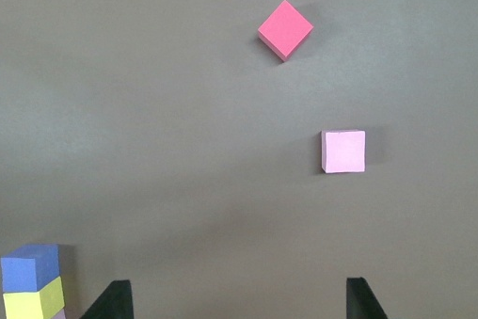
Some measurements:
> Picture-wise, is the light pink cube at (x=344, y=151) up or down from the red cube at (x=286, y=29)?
Down.
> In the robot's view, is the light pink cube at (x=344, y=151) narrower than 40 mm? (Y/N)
N.
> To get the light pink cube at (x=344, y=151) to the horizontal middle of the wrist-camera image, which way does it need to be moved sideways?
Left.
